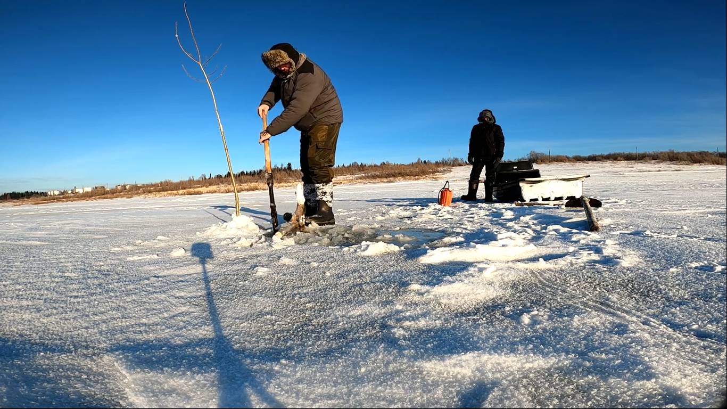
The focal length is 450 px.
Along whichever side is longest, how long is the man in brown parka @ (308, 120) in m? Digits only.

1.80

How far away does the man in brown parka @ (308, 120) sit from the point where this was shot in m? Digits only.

4.28

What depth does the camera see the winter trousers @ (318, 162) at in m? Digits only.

4.38

